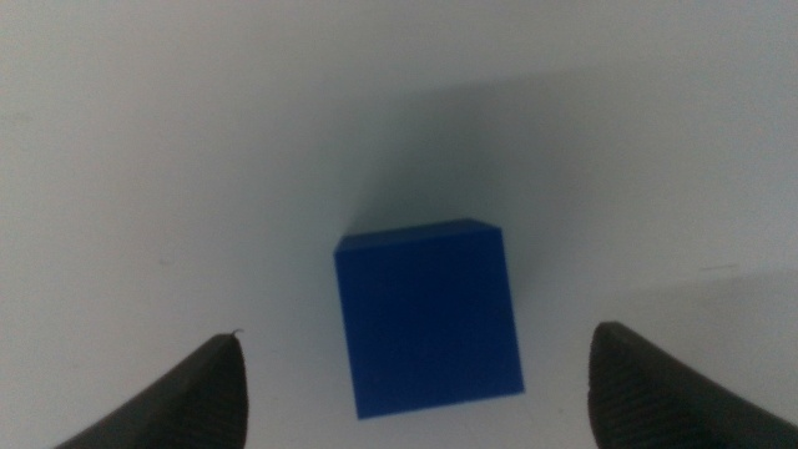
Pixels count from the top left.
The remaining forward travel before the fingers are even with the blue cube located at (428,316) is 0.037 m.
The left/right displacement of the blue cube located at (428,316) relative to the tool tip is 0.004 m right.
